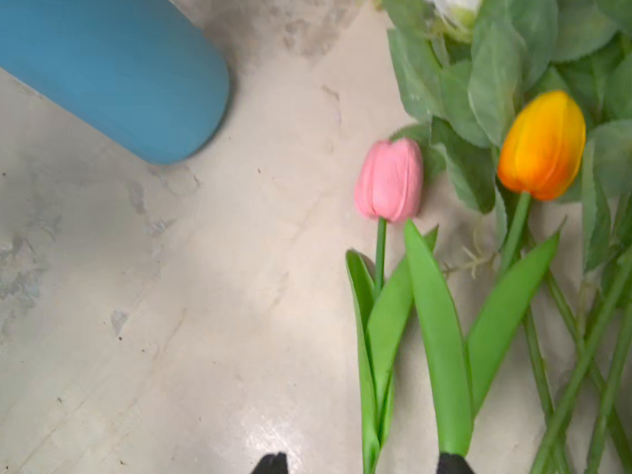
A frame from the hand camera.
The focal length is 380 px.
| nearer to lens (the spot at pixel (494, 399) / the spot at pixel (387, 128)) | The spot at pixel (494, 399). |
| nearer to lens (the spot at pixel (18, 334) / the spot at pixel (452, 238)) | The spot at pixel (452, 238). |
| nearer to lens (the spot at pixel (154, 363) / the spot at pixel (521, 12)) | The spot at pixel (521, 12). |
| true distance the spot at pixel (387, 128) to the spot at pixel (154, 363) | 22.0 centimetres. |
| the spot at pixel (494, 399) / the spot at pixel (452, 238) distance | 8.3 centimetres. |
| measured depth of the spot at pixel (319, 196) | 25.5 centimetres. |
